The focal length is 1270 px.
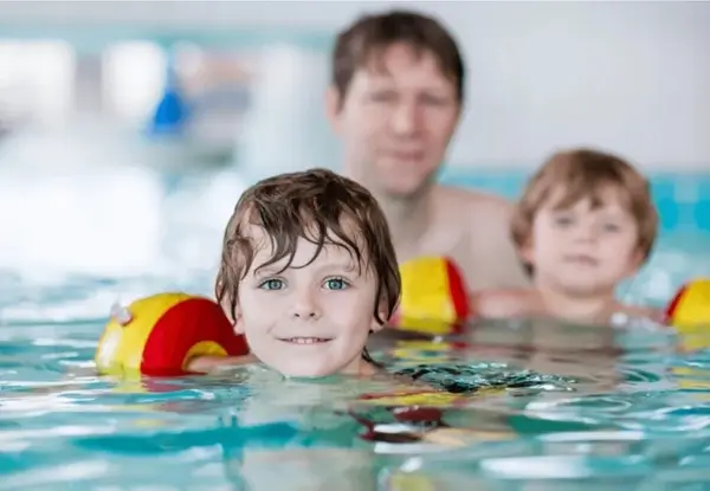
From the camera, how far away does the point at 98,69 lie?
9828mm

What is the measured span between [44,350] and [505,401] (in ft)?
3.75

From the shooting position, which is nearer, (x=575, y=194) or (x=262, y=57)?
(x=575, y=194)

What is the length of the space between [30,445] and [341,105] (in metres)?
2.07

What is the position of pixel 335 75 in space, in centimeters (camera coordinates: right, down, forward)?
(-6, -49, 370)

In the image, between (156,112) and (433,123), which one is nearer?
(433,123)

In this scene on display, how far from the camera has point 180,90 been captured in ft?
30.7

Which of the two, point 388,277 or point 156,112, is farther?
point 156,112

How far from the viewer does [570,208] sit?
3.09 m

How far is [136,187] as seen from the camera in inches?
324

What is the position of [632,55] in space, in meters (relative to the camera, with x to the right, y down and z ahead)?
(1.60, -1.10, 7.36)

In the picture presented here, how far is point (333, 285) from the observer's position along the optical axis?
6.57 ft

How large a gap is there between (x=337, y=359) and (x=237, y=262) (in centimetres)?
23

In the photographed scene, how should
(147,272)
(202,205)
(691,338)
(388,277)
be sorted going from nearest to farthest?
1. (388,277)
2. (691,338)
3. (147,272)
4. (202,205)

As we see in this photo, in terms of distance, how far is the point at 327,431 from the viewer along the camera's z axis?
71.8 inches

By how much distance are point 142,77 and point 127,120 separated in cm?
39

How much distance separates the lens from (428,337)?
9.43 feet

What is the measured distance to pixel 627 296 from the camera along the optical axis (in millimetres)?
4625

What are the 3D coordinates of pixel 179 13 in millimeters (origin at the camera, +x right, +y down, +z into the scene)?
(-1070, -1412, 7758)

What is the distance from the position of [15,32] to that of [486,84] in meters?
3.07

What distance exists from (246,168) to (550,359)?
253 inches

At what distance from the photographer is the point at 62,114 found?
9672 mm

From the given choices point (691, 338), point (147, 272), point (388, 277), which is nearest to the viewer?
point (388, 277)
